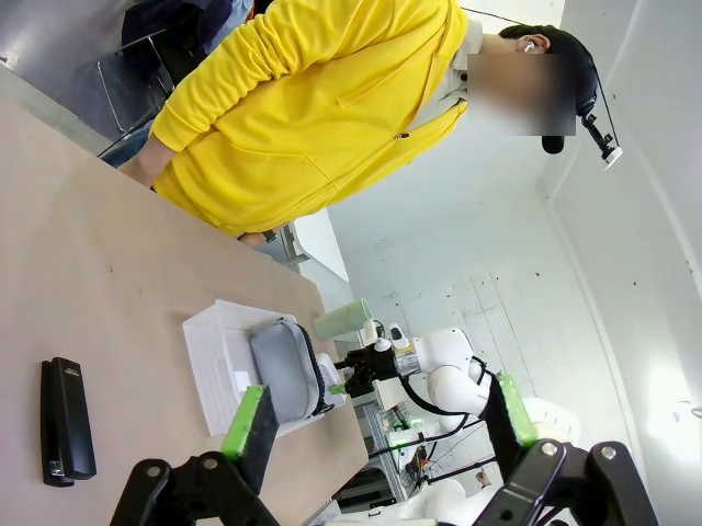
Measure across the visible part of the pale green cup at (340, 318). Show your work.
Actual size ~ 7.6 cm
Endpoints: (337, 309), (347, 333)
Size in the image = sqrt((347 - 337)**2 + (333 - 309)**2) = 26 px
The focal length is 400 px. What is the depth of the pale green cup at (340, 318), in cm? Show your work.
Depth = focal length * actual size / size in the image = 400 * 7.6 / 26 = 116.9 cm
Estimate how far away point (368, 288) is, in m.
3.081
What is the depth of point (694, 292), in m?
1.595
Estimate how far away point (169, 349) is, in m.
0.505
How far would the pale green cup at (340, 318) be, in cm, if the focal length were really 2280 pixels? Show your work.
Depth = focal length * actual size / size in the image = 2280 * 7.6 / 26 = 666.5 cm
